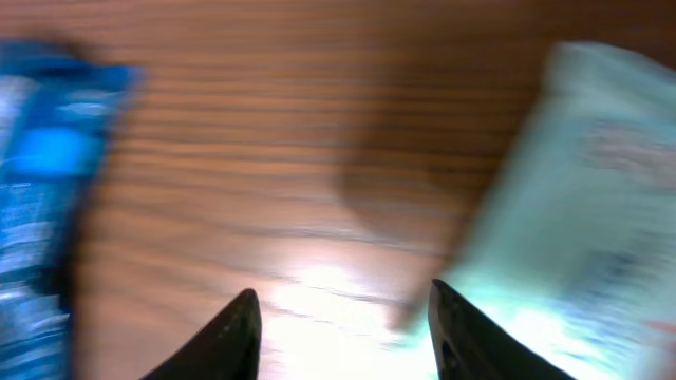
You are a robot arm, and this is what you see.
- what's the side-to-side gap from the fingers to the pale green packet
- right: 85 millimeters
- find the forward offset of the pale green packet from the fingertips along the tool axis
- 30 millimeters
